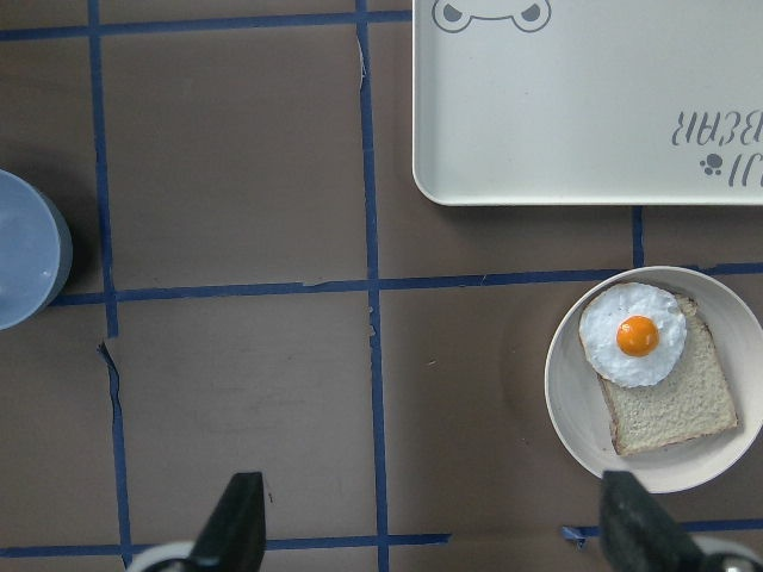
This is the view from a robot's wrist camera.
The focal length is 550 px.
From the plate located at (676, 467), is the egg located at (632, 330) down or up in the frame? Return JSON.
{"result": "up"}
Is the egg located at (632, 330) more than 210 millimeters wide from edge to edge? Return JSON.
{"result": false}
In which direction, left or right, would the plate located at (676, 467) need to slide to be horizontally centred in this wrist-camera image? Return JSON.
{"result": "left"}
How do I get the plate located at (676, 467) to the location of the bread located at (689, 405)? Answer in camera directions: left/right, up/down, forward/back. Use mm. Count right and up and forward as positive. Return JSON.
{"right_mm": 7, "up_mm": 57, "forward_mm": -8}
